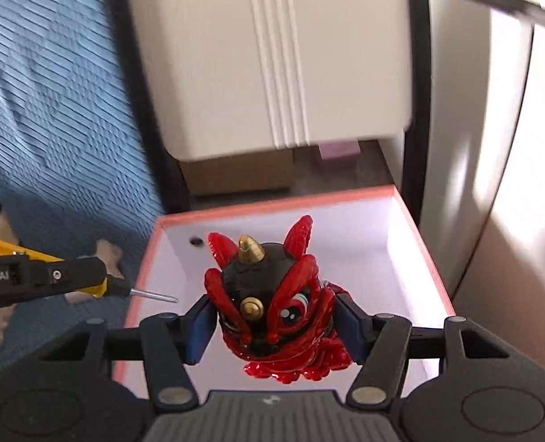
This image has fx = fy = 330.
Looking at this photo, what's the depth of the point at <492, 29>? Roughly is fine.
About 269 mm
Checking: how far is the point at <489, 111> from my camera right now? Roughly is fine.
About 328 mm
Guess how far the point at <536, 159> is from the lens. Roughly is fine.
About 254 mm
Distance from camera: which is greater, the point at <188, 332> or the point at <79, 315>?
The point at <79, 315>
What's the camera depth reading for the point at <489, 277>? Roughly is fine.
About 381 mm
